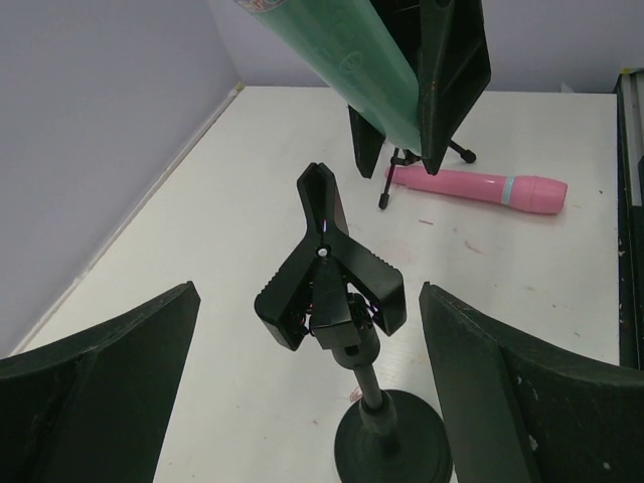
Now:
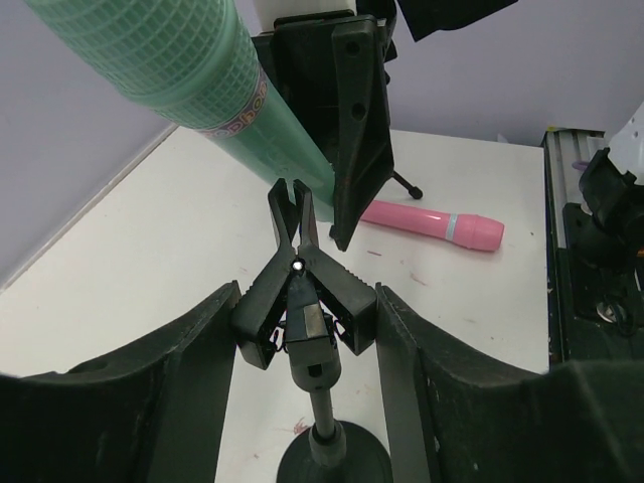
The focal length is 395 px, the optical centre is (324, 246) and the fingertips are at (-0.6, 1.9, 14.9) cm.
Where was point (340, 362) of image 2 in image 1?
[378, 340]
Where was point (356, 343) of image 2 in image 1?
[386, 324]
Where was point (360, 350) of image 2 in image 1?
[392, 331]
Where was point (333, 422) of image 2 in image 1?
[380, 394]
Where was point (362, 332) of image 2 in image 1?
[392, 314]
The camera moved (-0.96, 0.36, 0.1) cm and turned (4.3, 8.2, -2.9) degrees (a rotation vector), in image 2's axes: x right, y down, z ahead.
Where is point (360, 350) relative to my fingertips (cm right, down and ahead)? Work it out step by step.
Same point in image 1: (392, 331)
Lens distortion: small
With the camera's turn undone = (392, 331) rotated by (-4.3, -8.2, 2.9) degrees = (330, 363)
Disparity in x = 330 - 360 = -30 px
Pixels from centre = 330 - 324 = 6 px
Depth = (focal length * move right - pixels from centre * move ahead) / disparity = (395 * (-0.96) - 6 * 0.1) / (-30) = (-379.2 - 0.6) / (-30) = -379.8 / (-30) = 12.7 cm
Right of the camera = (x - centre x) * depth / focal length = (360 - 324) * 12.7 / 395 = 1.2 cm
Down from the camera = (y - centre y) * depth / focal length = (350 - 246) * 12.7 / 395 = 3.3 cm
Offset = (right, down, depth) - fingertips = (1.2, 3.3, 12.7) - (-0.6, 1.9, 14.9) = (1.8, 1.4, -2.2) cm
Between the fingers? maybe
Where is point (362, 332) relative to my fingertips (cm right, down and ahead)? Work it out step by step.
Same point in image 1: (392, 314)
Lens distortion: small
With the camera's turn undone = (392, 314) rotated by (-4.3, -8.2, 2.9) degrees = (331, 346)
Disparity in x = 331 - 362 = -31 px
Pixels from centre = 331 - 324 = 7 px
Depth = (focal length * move right - pixels from centre * move ahead) / disparity = (395 * (-0.96) - 7 * 0.1) / (-31) = (-379.2 - 0.7) / (-31) = -379.9 / (-31) = 12.3 cm
Right of the camera = (x - centre x) * depth / focal length = (362 - 324) * 12.3 / 395 = 1.2 cm
Down from the camera = (y - centre y) * depth / focal length = (332 - 246) * 12.3 / 395 = 2.7 cm
Offset = (right, down, depth) - fingertips = (1.2, 2.7, 12.3) - (-0.6, 1.9, 14.9) = (1.8, 0.8, -2.6) cm
Between the fingers? maybe
